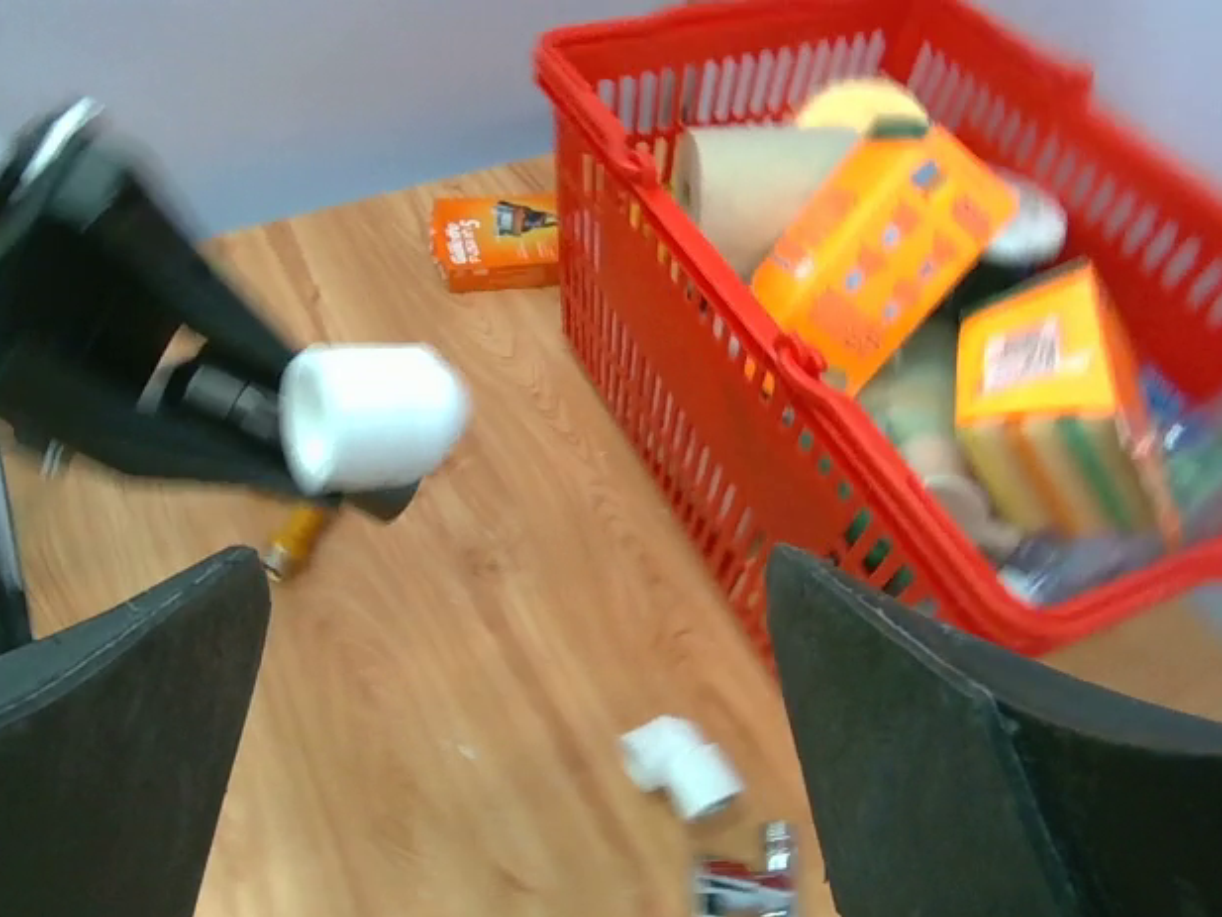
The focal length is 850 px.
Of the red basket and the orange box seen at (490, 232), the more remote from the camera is the orange box.
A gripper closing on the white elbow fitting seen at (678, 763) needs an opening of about 3.7 centimeters.
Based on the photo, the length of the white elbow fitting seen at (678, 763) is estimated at 6.1 centimeters.
